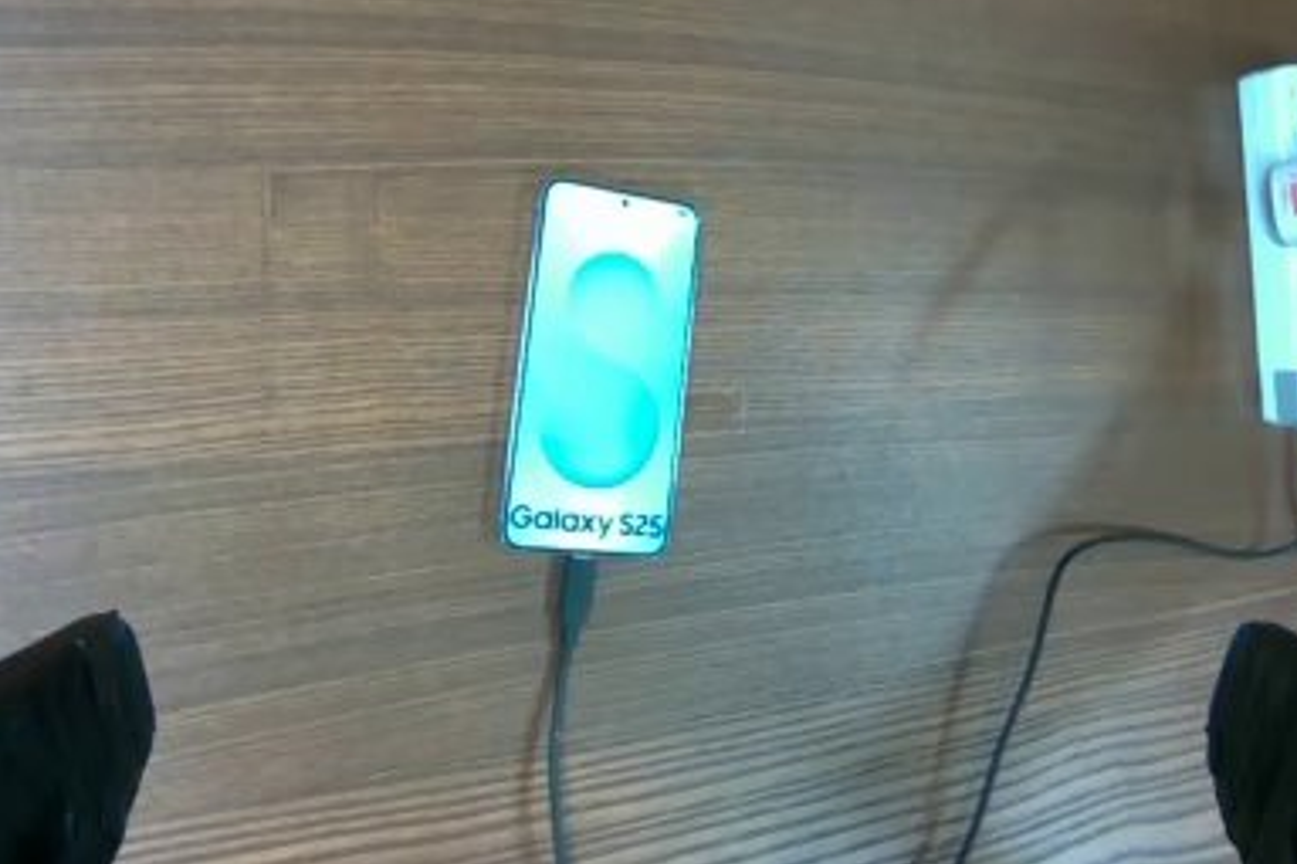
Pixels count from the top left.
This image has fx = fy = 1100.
Prompt: Figure out the length of the phone.
A. 0.09 m
B. 0.22 m
C. 0.14 m
Response: C. 0.14 m

Prompt: Ignore everything else; how wide is the phone?
A. 0.15 m
B. 0.10 m
C. 0.07 m
Response: C. 0.07 m

